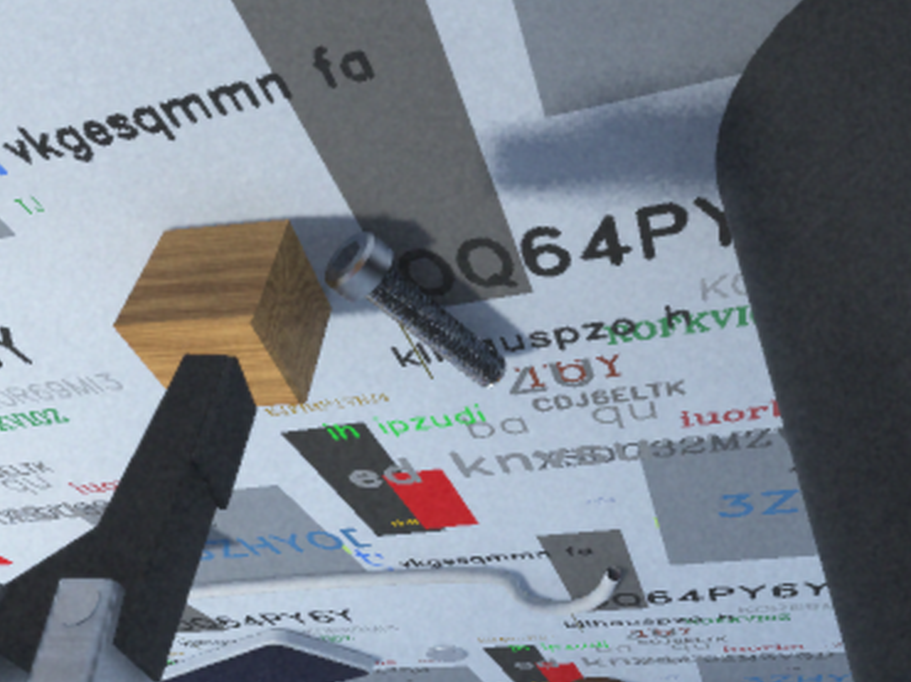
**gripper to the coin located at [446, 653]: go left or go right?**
left

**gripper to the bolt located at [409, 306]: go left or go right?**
left

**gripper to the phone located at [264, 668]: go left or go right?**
left

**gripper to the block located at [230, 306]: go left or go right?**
left

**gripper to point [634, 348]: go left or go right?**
right

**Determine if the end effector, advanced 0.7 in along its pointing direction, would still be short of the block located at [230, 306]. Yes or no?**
Yes.

